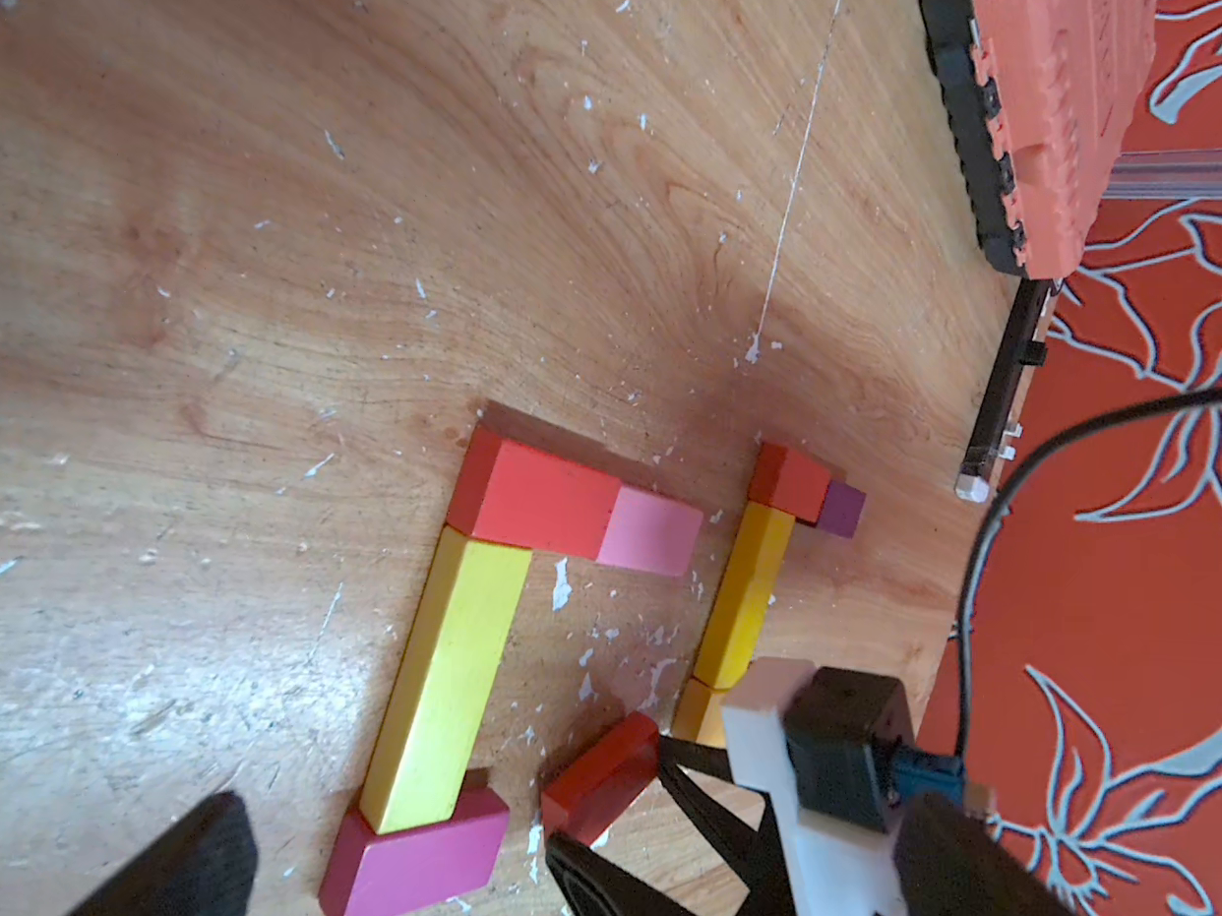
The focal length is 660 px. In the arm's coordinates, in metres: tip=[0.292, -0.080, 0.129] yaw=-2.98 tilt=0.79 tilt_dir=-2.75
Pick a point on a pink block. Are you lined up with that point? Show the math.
Pink block: at (649, 531)
Where the gripper would land if it went straight down: (267, 561)
Offset right in the picture ~ 0.138 m
Offset up in the picture ~ -0.031 m, after correcting for the viewing angle (in raw pixels, the point is above the landing spot)
Picture right, in the arm's axes = (cos(yaw), sin(yaw)) = (cos(-2.98), sin(-2.98)) = (-0.987, -0.161)
Picture up, in the arm's axes = (-sin(yaw), cos(yaw)) = (0.161, -0.987)
Move = offset right * picture right + offset up * picture up = 0.138 * (-0.987, -0.161) + (-0.031) * (0.161, -0.987) = (-0.141, 0.008) m
Target = tip + move = (0.292, -0.080) + (-0.141, 0.008) = (0.151, -0.072) m
Distance to move = sqrt((-0.141)**2 + 0.008**2) = 0.141 m
Lined up (within 0.02 m)? 0.141 >= 0.02, so no
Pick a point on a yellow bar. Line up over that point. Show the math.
Yellow bar: at (451, 677)
Where the gripper would land if it went straight down: (267, 561)
Offset right in the picture ~ 0.045 m
Offset up in the picture ~ -0.049 m
Picture right, in the arm's axes = (cos(yaw), sin(yaw)) = (cos(-2.98), sin(-2.98)) = (-0.987, -0.161)
Picture up, in the arm's axes = (-sin(yaw), cos(yaw)) = (0.161, -0.987)
Move = offset right * picture right + offset up * picture up = 0.045 * (-0.987, -0.161) + (-0.049) * (0.161, -0.987) = (-0.052, 0.041) m
Target = tip + move = (0.292, -0.080) + (-0.052, 0.041) = (0.240, -0.039) m
Distance to move = sqrt((-0.052)**2 + 0.041**2) = 0.066 m
Lined up to begin with (within 0.02 m)? 0.066 >= 0.02, so no
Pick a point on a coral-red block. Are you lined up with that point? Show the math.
Coral-red block: at (536, 503)
Where the gripper would land if it went straight down: (267, 561)
Offset right in the picture ~ 0.080 m
Offset up in the picture ~ -0.003 m
Picture right, in the arm's axes = (cos(yaw), sin(yaw)) = (cos(-2.98), sin(-2.98)) = (-0.987, -0.161)
Picture up, in the arm's axes = (-sin(yaw), cos(yaw)) = (0.161, -0.987)
Move = offset right * picture right + offset up * picture up = 0.080 * (-0.987, -0.161) + (-0.003) * (0.161, -0.987) = (-0.079, -0.010) m
Target = tip + move = (0.292, -0.080) + (-0.079, -0.010) = (0.213, -0.090) m
Distance to move = sqrt((-0.079)**2 + (-0.010)**2) = 0.080 m
Lined up (within 0.02 m)? 0.080 >= 0.02, so no
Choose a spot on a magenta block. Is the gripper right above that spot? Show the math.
Magenta block: at (419, 859)
Where the gripper would land if it went straight down: (267, 561)
Offset right in the picture ~ 0.028 m
Offset up in the picture ~ -0.106 m
Picture right, in the arm's axes = (cos(yaw), sin(yaw)) = (cos(-2.98), sin(-2.98)) = (-0.987, -0.161)
Picture up, in the arm's axes = (-sin(yaw), cos(yaw)) = (0.161, -0.987)
Move = offset right * picture right + offset up * picture up = 0.028 * (-0.987, -0.161) + (-0.106) * (0.161, -0.987) = (-0.045, 0.100) m
Target = tip + move = (0.292, -0.080) + (-0.045, 0.100) = (0.247, 0.020) m
Distance to move = sqrt((-0.045)**2 + 0.100**2) = 0.110 m
Lined up (within 0.02 m)? 0.110 >= 0.02, so no
